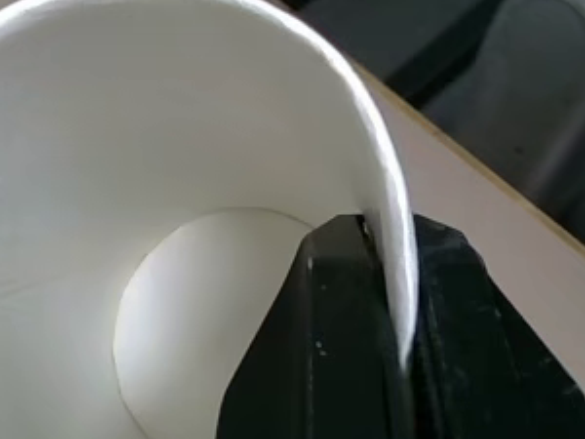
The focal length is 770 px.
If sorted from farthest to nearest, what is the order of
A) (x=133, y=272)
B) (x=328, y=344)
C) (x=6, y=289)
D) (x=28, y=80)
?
(x=133, y=272)
(x=6, y=289)
(x=28, y=80)
(x=328, y=344)

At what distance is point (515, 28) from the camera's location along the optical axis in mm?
422

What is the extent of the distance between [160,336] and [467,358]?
0.083m

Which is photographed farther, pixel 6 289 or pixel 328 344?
pixel 6 289

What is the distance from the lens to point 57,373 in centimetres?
12.4

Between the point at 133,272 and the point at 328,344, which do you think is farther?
the point at 133,272

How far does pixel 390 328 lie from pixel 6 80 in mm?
51

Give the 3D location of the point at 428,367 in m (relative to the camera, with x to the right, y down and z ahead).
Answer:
(0.011, 0.012, 0.065)

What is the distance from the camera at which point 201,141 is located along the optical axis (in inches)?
4.60

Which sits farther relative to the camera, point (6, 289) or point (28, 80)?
point (6, 289)

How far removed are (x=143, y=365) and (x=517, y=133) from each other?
0.367 meters

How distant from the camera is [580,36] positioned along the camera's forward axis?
399 millimetres

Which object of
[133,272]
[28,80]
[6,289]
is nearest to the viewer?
[28,80]

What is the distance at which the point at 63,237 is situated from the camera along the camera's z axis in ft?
0.397

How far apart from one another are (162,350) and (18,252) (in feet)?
0.116

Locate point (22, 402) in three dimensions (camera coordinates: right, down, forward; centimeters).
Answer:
(-4.0, 2.7, 11.4)

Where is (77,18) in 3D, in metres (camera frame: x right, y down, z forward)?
(-0.022, -0.021, 0.079)

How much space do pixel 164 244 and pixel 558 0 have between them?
1.069ft

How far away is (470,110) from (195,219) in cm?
36.8

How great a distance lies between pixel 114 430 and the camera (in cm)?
12.9

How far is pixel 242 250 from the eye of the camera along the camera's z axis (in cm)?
13.6

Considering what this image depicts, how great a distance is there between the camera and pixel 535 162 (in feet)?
1.520

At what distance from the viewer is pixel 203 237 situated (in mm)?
139
